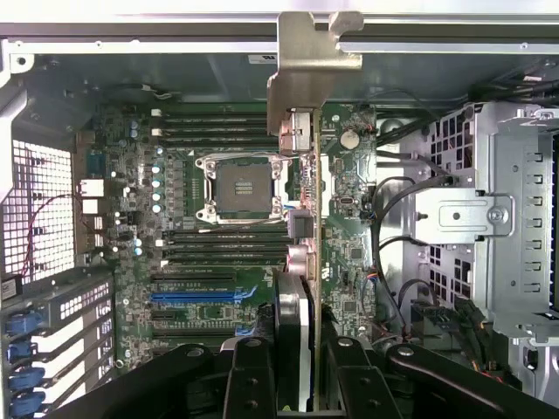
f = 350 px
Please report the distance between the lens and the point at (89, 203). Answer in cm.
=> The range from the camera to the point at (89, 203) is 33.6 cm.
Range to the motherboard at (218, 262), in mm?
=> The motherboard at (218, 262) lies at roughly 366 mm from the camera.
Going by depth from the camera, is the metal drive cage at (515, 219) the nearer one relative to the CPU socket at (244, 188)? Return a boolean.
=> true
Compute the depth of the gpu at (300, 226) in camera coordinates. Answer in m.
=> The gpu at (300, 226) has a depth from the camera of 0.136 m.
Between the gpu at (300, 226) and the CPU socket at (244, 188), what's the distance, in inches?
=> Measured in 3D, the distance from the gpu at (300, 226) to the CPU socket at (244, 188) is 9.2 in.
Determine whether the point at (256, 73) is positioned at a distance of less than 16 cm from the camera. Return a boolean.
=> false
